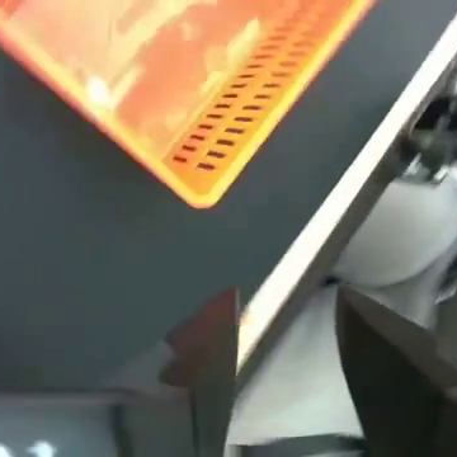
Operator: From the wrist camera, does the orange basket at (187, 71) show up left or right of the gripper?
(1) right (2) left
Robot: 2
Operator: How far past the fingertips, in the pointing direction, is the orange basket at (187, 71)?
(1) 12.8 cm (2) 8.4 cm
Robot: 1
